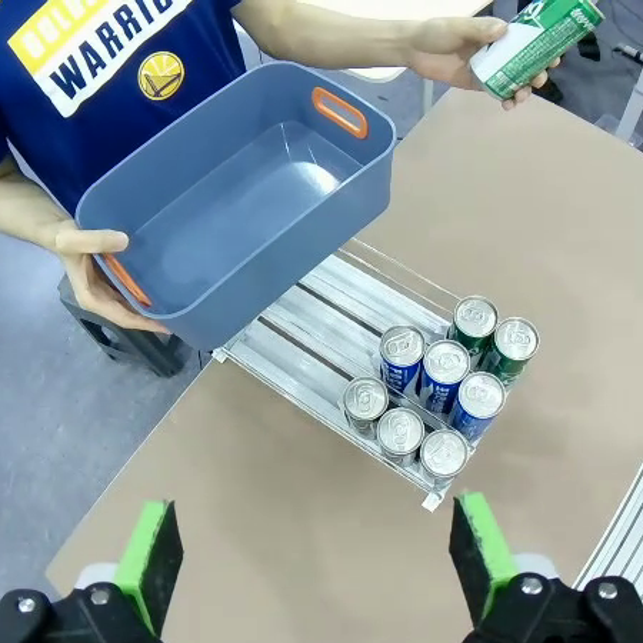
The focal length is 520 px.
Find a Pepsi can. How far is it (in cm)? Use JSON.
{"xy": [402, 342], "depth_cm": 56.8}
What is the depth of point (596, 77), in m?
2.00
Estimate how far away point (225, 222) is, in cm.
55.7
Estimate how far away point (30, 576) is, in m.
1.49
